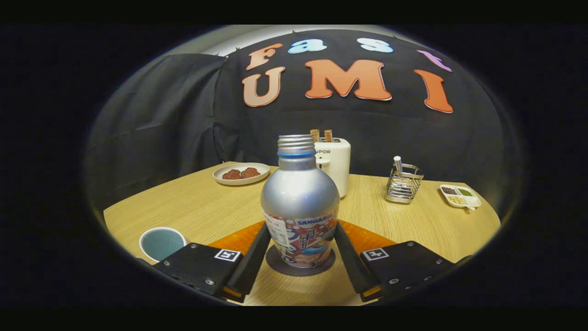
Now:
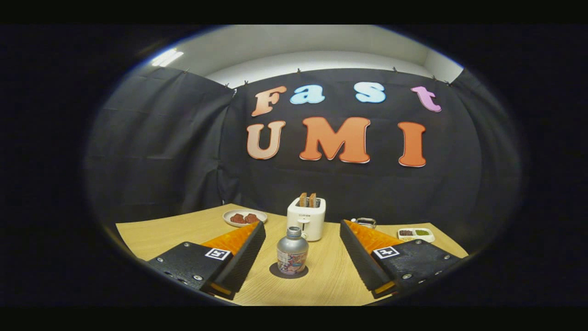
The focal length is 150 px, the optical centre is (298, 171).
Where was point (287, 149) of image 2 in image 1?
[289, 90]
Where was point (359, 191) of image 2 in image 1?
[382, 133]
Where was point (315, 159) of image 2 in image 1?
[325, 96]
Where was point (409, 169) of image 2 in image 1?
[437, 113]
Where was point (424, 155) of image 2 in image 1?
[449, 102]
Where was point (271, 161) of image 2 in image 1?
[272, 105]
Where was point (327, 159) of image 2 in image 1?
[340, 96]
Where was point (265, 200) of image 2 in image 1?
[270, 152]
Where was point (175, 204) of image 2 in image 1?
[172, 174]
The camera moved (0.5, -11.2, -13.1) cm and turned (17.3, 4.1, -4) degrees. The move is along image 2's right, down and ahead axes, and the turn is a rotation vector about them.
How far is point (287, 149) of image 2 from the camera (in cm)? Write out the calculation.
Match in image 1: (289, 90)
Lens distortion: too large to triangulate
Depth: about 90.3 cm
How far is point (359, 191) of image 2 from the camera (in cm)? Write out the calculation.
Match in image 1: (382, 133)
Lens distortion: too large to triangulate
Depth: about 75.1 cm
